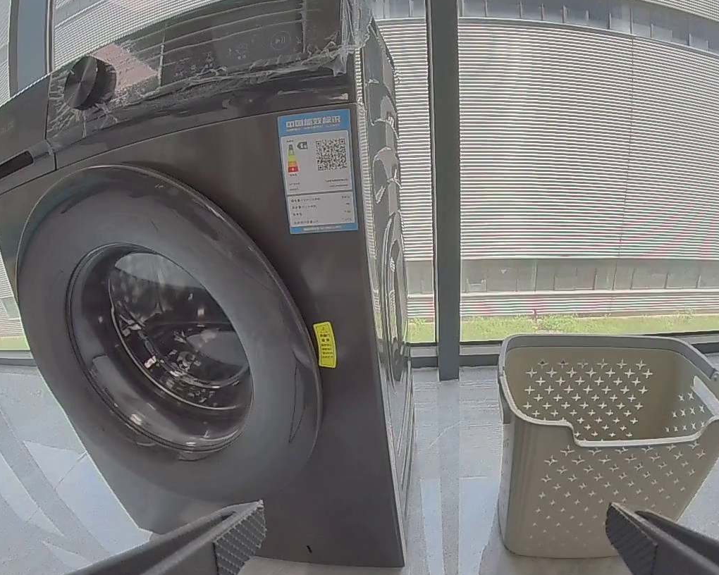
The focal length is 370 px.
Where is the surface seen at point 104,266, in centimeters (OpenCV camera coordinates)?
(-34.5, -3.3, 45.5)

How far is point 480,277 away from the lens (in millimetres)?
1114

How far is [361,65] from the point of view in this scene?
31.0 cm

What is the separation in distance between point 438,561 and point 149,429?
1.806 ft

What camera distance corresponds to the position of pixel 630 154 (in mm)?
893

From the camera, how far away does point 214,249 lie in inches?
15.08

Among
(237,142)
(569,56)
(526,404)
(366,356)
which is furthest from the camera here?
(569,56)

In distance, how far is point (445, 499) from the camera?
686 millimetres

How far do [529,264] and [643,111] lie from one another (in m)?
0.603

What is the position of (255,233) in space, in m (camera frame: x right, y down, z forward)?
(-0.104, -0.054, 0.367)

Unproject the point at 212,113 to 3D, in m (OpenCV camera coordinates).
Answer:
(-0.142, -0.165, 0.328)

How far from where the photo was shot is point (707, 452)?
34.4 cm

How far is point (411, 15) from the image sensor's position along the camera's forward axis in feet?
3.013

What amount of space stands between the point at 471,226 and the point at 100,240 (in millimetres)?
923

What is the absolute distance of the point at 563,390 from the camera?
622 mm

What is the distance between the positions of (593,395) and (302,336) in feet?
1.921

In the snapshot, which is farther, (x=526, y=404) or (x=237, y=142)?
(x=526, y=404)

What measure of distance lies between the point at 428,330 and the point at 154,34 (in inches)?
41.13

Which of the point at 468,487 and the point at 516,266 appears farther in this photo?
the point at 516,266

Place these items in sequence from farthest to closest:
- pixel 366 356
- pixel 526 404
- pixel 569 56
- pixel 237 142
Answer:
1. pixel 569 56
2. pixel 526 404
3. pixel 366 356
4. pixel 237 142

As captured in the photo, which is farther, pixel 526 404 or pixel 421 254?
pixel 421 254

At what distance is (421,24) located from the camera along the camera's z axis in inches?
34.88

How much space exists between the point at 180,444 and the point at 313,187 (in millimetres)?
441
